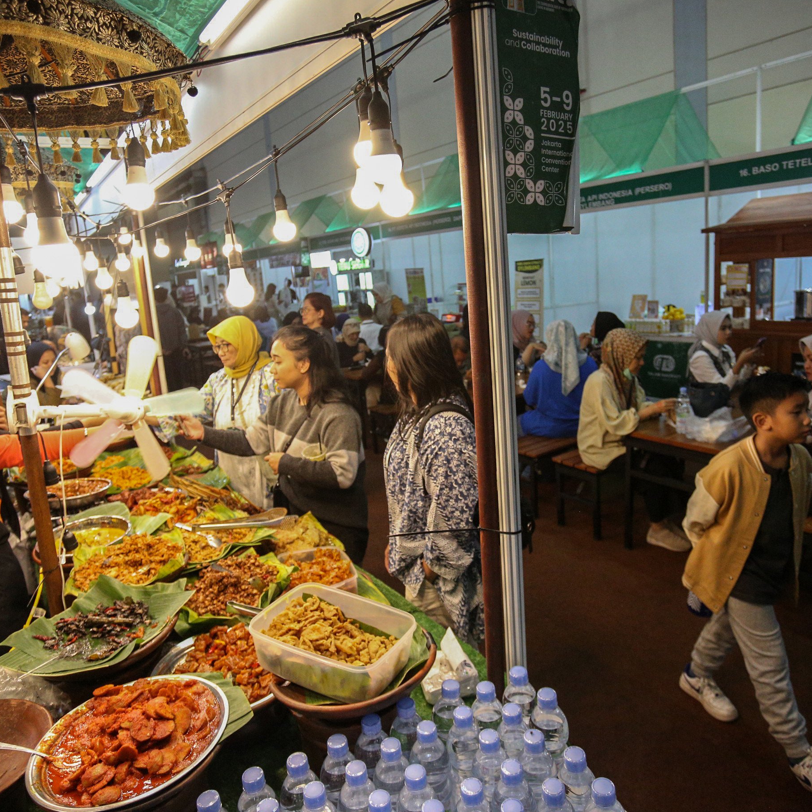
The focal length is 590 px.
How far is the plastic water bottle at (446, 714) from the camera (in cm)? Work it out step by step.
Edge pixels: (458, 682), (440, 736)
Real span ≈ 14.8 cm
Span in pixels = √((458 − 440)² + (736 − 682)²) = 57 px
Distance from the camera = focal length × real span / span in pixels = 590 × 14.8 / 57 = 153.2 cm
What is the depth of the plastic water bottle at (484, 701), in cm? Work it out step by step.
Edge pixels: (485, 680), (485, 728)
Real span ≈ 11.7 cm
Span in pixels = 728 − 680 = 48 px
Distance from the camera = focal length × real span / span in pixels = 590 × 11.7 / 48 = 143.8 cm
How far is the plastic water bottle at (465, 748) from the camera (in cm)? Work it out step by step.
Edge pixels: (460, 705), (465, 778)
Real span ≈ 17.1 cm
Span in pixels = √((465 − 460)² + (778 − 705)²) = 73 px
Distance from the camera = focal length × real span / span in pixels = 590 × 17.1 / 73 = 138.2 cm
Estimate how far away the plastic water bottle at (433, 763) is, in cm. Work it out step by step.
Edge pixels: (417, 731), (453, 806)
Real span ≈ 19.1 cm
Span in pixels = √((453 − 417)² + (806 − 731)²) = 83 px
Distance from the camera = focal length × real span / span in pixels = 590 × 19.1 / 83 = 135.8 cm
